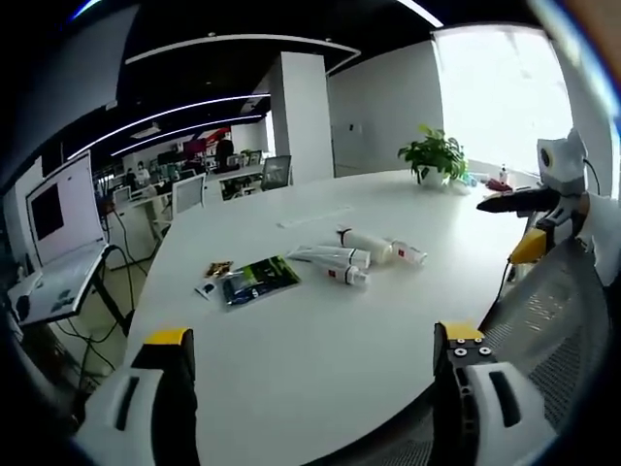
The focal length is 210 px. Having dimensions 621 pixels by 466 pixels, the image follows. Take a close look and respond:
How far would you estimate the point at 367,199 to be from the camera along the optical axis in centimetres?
85.6

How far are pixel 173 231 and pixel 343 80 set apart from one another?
158.62 inches

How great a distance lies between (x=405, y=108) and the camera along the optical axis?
2343 millimetres

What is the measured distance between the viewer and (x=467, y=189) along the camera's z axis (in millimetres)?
881

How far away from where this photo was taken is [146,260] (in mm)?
2026

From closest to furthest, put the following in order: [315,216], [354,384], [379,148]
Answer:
[354,384] < [315,216] < [379,148]

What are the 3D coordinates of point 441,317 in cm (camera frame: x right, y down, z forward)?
(20.2, 13.5, 26.1)

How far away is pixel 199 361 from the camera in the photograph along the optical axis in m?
0.223

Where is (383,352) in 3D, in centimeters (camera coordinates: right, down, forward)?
(9.3, 16.1, 23.0)

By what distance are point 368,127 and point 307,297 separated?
346.1cm

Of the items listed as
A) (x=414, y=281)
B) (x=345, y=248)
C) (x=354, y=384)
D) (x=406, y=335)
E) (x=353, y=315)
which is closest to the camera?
(x=354, y=384)

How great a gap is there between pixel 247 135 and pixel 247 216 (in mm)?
5788

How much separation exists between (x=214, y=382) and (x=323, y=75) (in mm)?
3708

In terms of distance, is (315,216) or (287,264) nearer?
(287,264)

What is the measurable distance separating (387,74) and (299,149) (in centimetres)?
192.7

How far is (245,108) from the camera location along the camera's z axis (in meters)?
5.305

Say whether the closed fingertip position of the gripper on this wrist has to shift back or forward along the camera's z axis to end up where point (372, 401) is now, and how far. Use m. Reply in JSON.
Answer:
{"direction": "forward", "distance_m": 0.044}

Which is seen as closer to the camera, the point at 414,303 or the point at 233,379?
the point at 233,379

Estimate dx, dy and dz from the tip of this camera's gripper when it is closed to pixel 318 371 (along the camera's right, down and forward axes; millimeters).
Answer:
(8, 125, 93)

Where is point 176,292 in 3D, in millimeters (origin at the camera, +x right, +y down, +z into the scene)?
(-311, 134, 372)

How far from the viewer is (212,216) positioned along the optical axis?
860 mm

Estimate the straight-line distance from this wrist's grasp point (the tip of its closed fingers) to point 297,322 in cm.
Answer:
19.6

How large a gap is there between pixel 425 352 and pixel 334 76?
4.664m

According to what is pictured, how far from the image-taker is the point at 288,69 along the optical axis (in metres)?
2.386

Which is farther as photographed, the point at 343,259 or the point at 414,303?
the point at 343,259

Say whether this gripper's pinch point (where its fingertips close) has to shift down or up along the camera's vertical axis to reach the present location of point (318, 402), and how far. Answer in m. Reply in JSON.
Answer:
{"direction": "down", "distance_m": 0.144}

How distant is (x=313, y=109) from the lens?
2.780 metres
